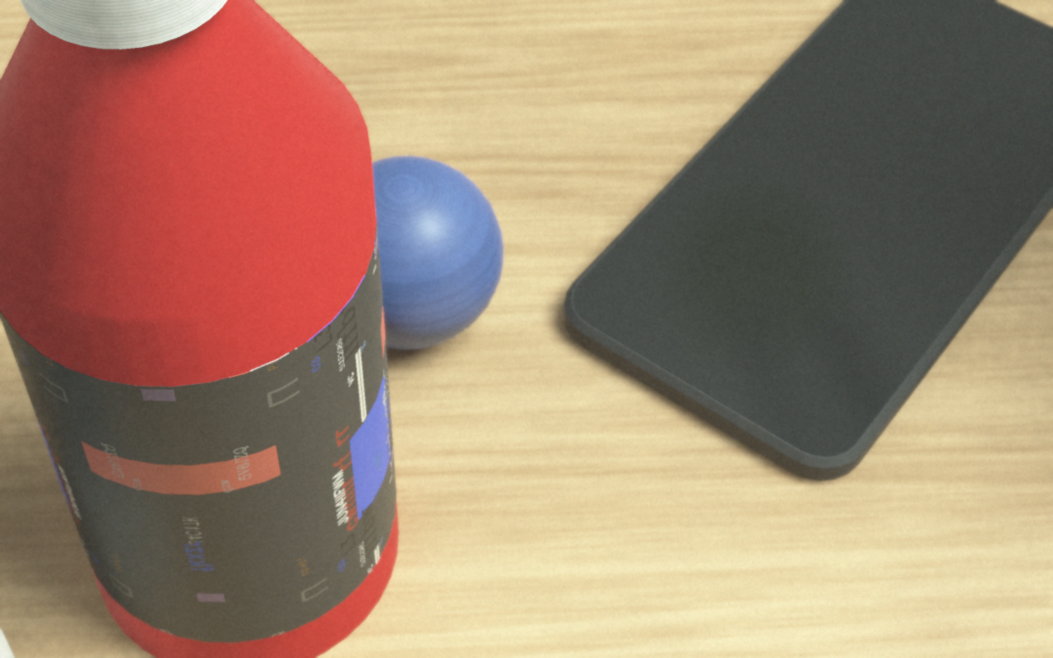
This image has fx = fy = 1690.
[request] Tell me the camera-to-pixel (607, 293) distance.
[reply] 387 millimetres
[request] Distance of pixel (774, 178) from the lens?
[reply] 410 millimetres
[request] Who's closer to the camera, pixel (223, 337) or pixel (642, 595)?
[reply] Pixel (223, 337)
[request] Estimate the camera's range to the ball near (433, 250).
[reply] 355 millimetres
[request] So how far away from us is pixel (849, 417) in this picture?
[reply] 367 millimetres
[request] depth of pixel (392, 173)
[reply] 362 millimetres
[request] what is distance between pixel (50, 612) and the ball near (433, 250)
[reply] 107 millimetres
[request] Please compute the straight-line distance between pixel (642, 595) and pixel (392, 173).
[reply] 103 millimetres
